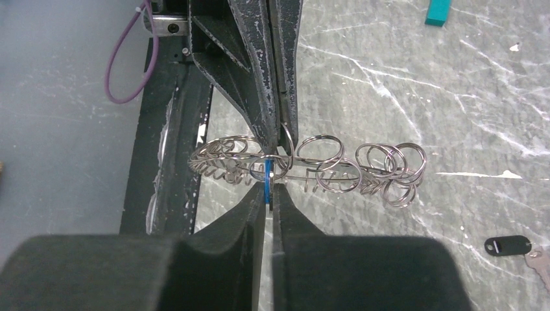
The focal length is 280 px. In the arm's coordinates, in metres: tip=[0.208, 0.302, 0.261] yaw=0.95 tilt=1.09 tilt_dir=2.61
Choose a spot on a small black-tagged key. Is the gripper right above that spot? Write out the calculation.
Small black-tagged key: pixel (514, 244)
Spot straight below the gripper: (307, 204)
Offset right in the picture ~ 0.251 m
Offset up in the picture ~ -0.050 m
Picture right, in the arm's axes = (cos(yaw), sin(yaw)) = (cos(0.95), sin(0.95)) = (0.582, 0.813)
Picture up, in the arm's axes = (-sin(yaw), cos(yaw)) = (-0.813, 0.582)
Move = offset right * picture right + offset up * picture up = 0.251 * (0.582, 0.813) + (-0.050) * (-0.813, 0.582) = (0.187, 0.175) m
Goal = tip + move = (0.208, 0.302) + (0.187, 0.175) = (0.395, 0.477) m
Distance to move = sqrt(0.187**2 + 0.175**2) = 0.256 m
Lined up (within 0.02 m)? 0.256 >= 0.02, so no
